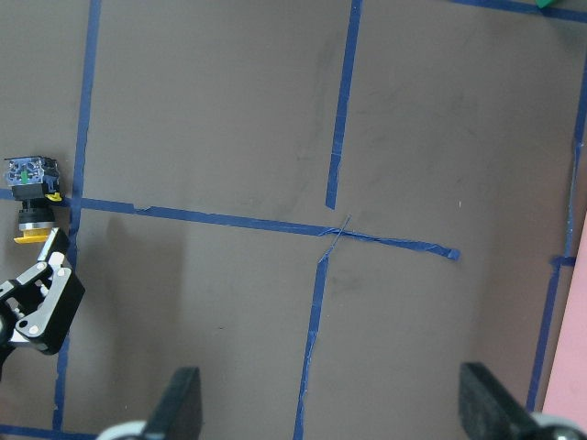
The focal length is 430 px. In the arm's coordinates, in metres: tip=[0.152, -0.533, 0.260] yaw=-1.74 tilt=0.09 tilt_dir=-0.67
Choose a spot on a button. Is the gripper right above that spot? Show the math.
Button: at (29, 197)
Going straight down, the gripper lands at: (298, 274)
Gap right in the image ≈ -0.238 m
Gap up in the image ≈ 0.079 m
Image right, in the arm's axes = (cos(yaw), sin(yaw)) = (cos(-1.74), sin(-1.74)) = (-0.168, -0.986)
Image up, in the arm's axes = (-sin(yaw), cos(yaw)) = (0.986, -0.168)
Move = gap right × image right + gap up × image up = -0.238 × (-0.168, -0.986) + 0.079 × (0.986, -0.168) = (0.118, 0.221) m
Goal = tip + move = (0.152, -0.533) + (0.118, 0.221) = (0.270, -0.312) m
Length of the move = √(0.118² + 0.221²) = 0.251 m
Lined up (within 0.02 m)? 0.251 ≥ 0.02, so no
